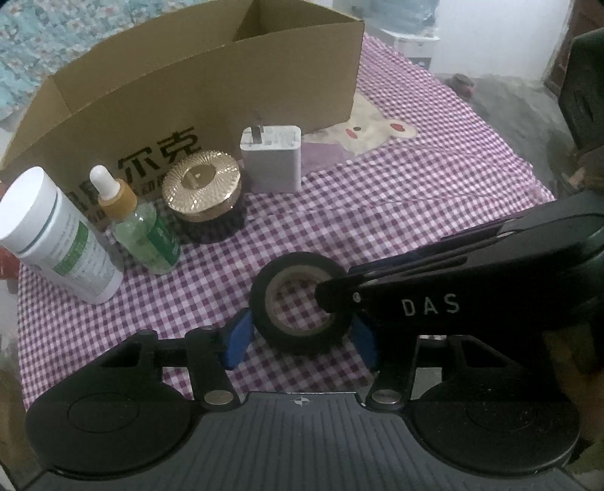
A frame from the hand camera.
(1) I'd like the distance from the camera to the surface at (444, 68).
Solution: It's about 123.0 centimeters away.
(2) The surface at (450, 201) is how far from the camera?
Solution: Close to 21.7 centimeters.
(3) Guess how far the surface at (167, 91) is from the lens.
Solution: I'd say 14.9 centimeters.
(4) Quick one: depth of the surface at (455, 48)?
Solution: Close to 111.9 centimeters.
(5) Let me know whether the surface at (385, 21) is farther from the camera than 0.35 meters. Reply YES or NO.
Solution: YES
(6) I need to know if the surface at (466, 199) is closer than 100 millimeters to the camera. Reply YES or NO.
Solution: NO
